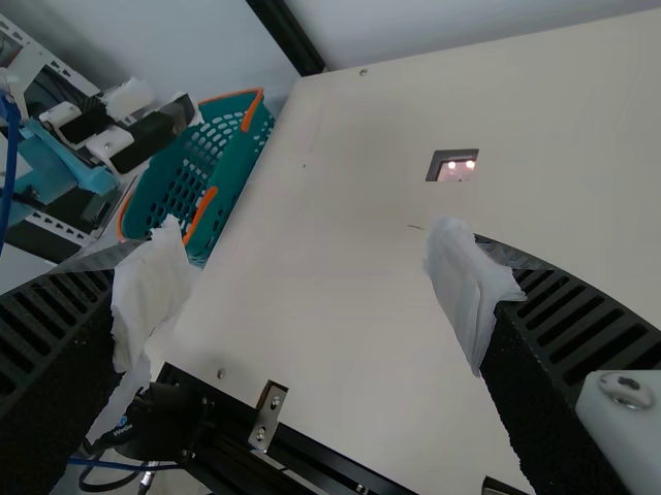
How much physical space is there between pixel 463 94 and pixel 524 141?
5.16 inches

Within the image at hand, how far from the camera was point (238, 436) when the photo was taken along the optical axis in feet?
1.735

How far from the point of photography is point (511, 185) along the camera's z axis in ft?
1.565

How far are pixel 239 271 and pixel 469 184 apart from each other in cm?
37.9

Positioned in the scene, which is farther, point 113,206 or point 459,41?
point 113,206

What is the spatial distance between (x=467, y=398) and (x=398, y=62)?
0.545 meters

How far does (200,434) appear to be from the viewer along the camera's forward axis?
22.36 inches

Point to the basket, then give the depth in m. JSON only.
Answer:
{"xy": [239, 170], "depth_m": 0.750}

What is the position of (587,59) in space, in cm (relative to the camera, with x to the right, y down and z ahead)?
(31.6, -23.2, 49.5)

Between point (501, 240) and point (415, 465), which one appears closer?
point (415, 465)

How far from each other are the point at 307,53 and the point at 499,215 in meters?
0.515

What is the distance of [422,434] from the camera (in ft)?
1.331

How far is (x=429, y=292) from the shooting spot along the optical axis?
0.472m

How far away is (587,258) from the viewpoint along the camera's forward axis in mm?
399

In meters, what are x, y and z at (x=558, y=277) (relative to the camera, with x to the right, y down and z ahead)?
(0.048, 0.007, 0.086)

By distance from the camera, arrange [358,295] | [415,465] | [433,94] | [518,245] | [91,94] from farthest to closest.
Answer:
[91,94], [433,94], [358,295], [518,245], [415,465]

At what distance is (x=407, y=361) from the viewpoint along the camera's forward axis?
0.448 m

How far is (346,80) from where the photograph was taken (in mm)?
737
